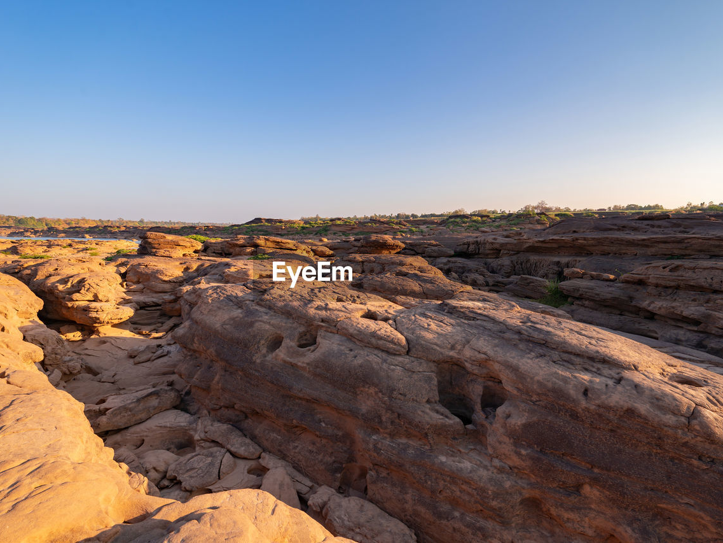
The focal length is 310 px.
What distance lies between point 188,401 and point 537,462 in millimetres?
10254

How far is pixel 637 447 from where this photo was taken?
5.24 meters

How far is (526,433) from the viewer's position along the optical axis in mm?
5854

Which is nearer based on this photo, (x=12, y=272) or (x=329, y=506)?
(x=329, y=506)

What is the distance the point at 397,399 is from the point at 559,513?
359 centimetres

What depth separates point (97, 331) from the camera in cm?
1459

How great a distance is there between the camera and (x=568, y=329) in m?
6.94

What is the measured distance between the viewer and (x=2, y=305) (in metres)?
11.5

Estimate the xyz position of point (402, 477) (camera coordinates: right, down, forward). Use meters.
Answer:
(0.94, 4.54, 6.77)

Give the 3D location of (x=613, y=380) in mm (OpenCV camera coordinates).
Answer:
(4795, 2079, 5638)

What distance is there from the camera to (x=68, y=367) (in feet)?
37.1

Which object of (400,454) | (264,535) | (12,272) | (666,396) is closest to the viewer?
(264,535)

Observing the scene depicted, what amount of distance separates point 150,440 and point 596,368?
1149 cm

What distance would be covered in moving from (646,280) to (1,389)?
19.2m

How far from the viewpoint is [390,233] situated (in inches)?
1664

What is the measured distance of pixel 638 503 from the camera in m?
5.17

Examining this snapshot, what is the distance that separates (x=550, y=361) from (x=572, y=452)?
164 cm

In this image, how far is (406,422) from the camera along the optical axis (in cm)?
670

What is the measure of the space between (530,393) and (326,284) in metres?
7.39

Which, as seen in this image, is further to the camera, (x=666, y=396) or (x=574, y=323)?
(x=574, y=323)

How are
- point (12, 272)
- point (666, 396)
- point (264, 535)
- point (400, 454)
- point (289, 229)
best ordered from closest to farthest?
point (264, 535) < point (666, 396) < point (400, 454) < point (12, 272) < point (289, 229)

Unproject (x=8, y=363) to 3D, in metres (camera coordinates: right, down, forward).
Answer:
(-8.55, 2.24, 7.96)
